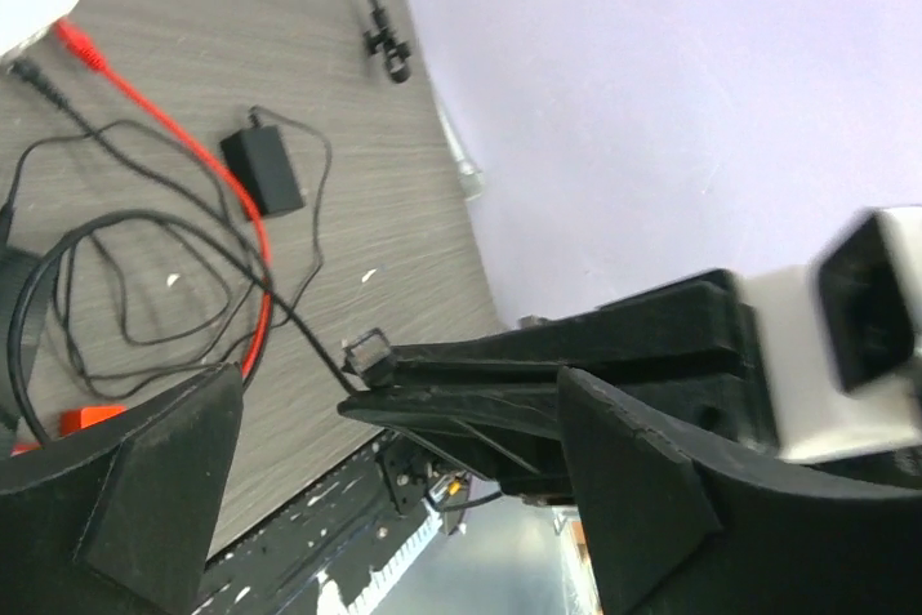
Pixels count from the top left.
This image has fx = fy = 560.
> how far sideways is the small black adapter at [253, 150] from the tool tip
left 0.121 metres
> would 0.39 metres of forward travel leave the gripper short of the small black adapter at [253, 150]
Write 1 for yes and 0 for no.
0
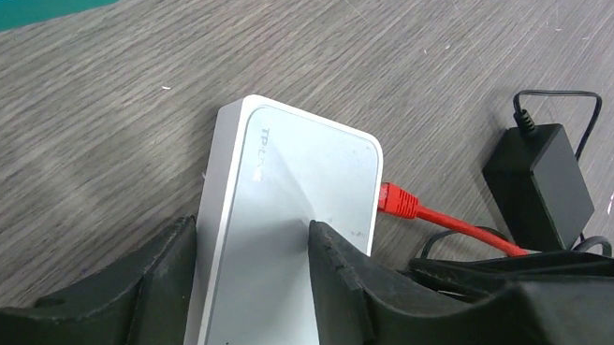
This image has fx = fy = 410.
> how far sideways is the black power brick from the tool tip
right 0.159 metres
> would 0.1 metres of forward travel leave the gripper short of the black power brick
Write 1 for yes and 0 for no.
0
